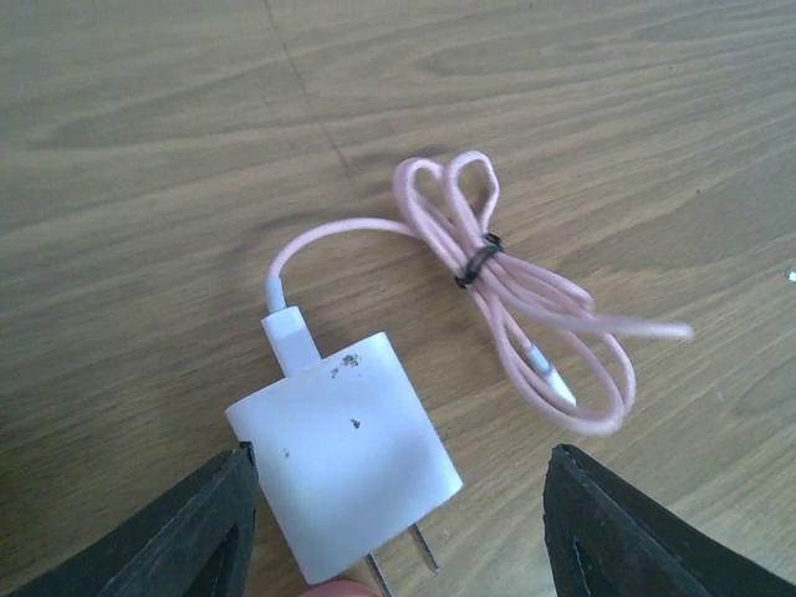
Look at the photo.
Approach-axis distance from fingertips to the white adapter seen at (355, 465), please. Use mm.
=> 10 mm.
